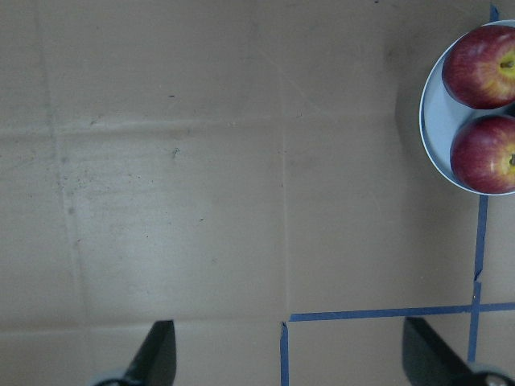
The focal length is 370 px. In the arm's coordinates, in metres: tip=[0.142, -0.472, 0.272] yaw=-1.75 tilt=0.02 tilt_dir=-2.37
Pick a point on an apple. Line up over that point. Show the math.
Apple: at (478, 71)
Going straight down, the gripper lands at: (266, 216)
Offset right in the picture ≈ 0.192 m
Offset up in the picture ≈ 0.143 m
Picture right, in the arm's axes = (cos(yaw), sin(yaw)) = (cos(-1.75), sin(-1.75)) = (-0.178, -0.984)
Picture up, in the arm's axes = (-sin(yaw), cos(yaw)) = (0.984, -0.178)
Move = offset right * picture right + offset up * picture up = 0.192 * (-0.178, -0.984) + 0.143 * (0.984, -0.178) = (0.107, -0.214) m
New position = tip + move = (0.142, -0.472) + (0.107, -0.214) = (0.249, -0.686) m
Distance to move = sqrt(0.107^2 + (-0.214)^2) = 0.239 m
Lined up before moving (within 0.02 m)? 0.239 >= 0.02, so no
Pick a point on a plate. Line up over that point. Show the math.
Plate: at (442, 116)
Going straight down, the gripper lands at: (266, 216)
Offset right in the picture ≈ 0.193 m
Offset up in the picture ≈ 0.109 m
Picture right, in the arm's axes = (cos(yaw), sin(yaw)) = (cos(-1.75), sin(-1.75)) = (-0.178, -0.984)
Picture up, in the arm's axes = (-sin(yaw), cos(yaw)) = (0.984, -0.178)
Move = offset right * picture right + offset up * picture up = 0.193 * (-0.178, -0.984) + 0.109 * (0.984, -0.178) = (0.073, -0.209) m
New position = tip + move = (0.142, -0.472) + (0.073, -0.209) = (0.215, -0.681) m
Distance to move = sqrt(0.073^2 + (-0.209)^2) = 0.221 m
Lined up before moving (within 0.02 m)? 0.221 >= 0.02, so no
